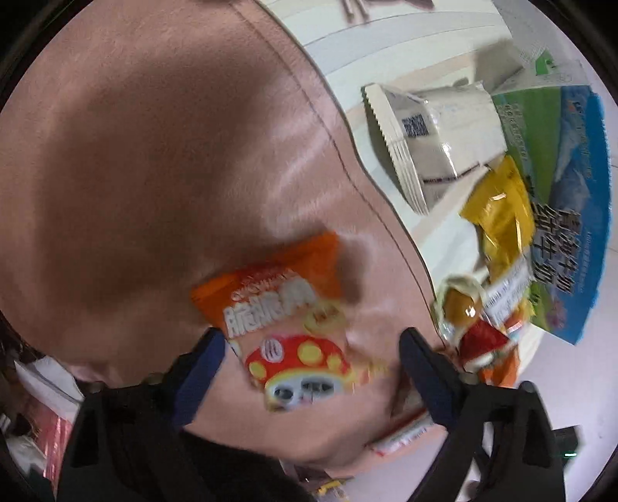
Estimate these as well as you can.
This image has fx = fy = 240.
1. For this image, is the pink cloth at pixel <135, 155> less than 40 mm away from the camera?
No
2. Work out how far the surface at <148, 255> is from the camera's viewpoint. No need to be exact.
Roughly 99 mm from the viewpoint.
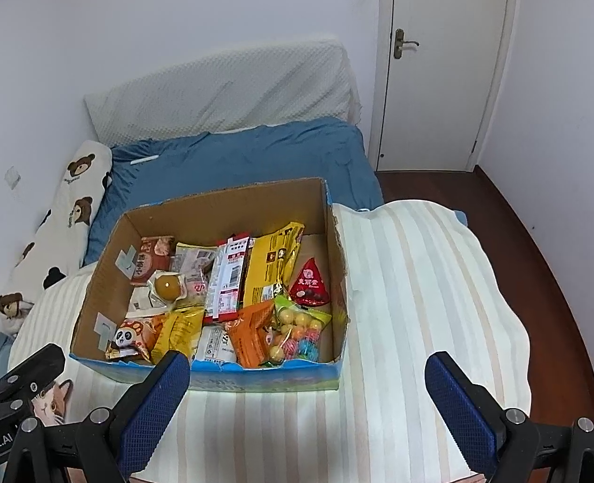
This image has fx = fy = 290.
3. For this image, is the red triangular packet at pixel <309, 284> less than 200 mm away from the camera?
No
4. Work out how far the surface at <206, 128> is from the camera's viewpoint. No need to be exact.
Roughly 1508 mm from the viewpoint.
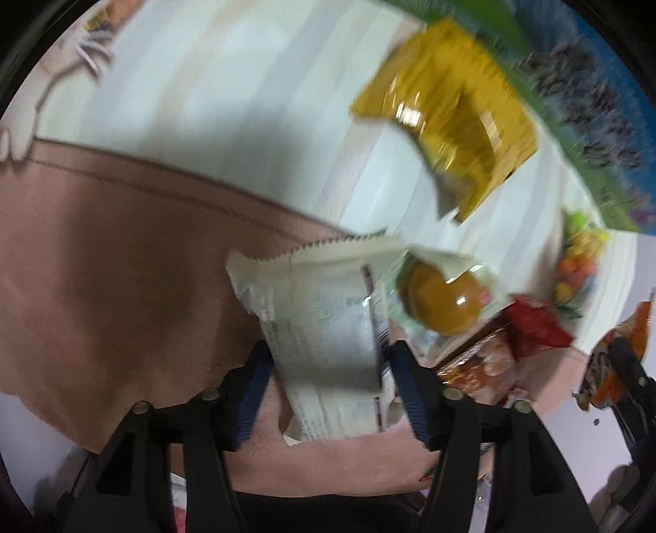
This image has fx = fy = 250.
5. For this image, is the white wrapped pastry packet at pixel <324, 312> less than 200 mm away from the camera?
Yes
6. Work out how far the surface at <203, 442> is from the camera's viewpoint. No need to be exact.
Roughly 52 mm from the viewpoint.
